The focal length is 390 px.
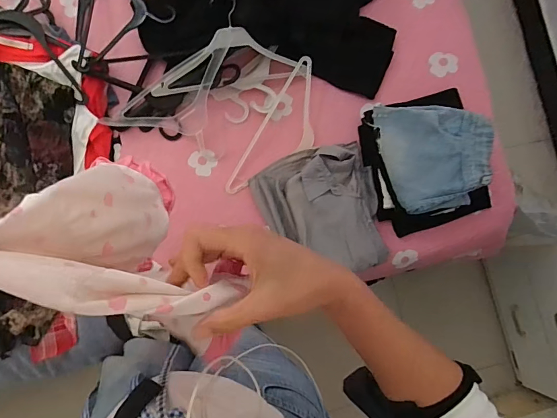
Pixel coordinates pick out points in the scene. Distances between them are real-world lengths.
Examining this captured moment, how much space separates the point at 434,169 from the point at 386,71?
1.054 ft

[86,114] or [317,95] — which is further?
[317,95]

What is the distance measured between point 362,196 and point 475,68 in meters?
0.490

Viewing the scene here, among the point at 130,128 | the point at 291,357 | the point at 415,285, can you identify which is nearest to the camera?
the point at 291,357

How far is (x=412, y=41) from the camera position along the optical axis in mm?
1071

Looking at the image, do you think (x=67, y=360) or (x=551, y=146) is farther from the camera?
(x=551, y=146)

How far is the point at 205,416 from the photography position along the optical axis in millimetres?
387

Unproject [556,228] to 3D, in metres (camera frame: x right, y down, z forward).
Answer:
(0.829, 0.059, 1.180)

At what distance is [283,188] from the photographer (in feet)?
3.143

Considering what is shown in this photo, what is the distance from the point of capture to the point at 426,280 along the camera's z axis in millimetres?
1911

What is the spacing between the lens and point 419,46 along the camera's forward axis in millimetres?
1071

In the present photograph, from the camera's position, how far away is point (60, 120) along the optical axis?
0.886 metres

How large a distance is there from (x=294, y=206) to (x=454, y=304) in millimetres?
1208

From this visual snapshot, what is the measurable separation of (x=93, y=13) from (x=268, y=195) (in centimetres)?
62.8

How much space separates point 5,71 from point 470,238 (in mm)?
1200

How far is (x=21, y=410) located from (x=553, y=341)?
1745mm

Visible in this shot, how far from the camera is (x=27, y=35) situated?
0.899m

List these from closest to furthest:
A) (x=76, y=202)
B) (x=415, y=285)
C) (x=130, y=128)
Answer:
1. (x=76, y=202)
2. (x=130, y=128)
3. (x=415, y=285)

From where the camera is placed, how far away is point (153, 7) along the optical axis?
0.983m

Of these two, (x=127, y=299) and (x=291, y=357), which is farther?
(x=291, y=357)

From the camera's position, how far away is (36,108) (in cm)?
86.9

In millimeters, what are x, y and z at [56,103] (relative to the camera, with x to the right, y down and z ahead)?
(-510, -242, 885)

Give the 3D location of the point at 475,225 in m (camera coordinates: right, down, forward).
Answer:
(0.512, 0.045, 1.026)
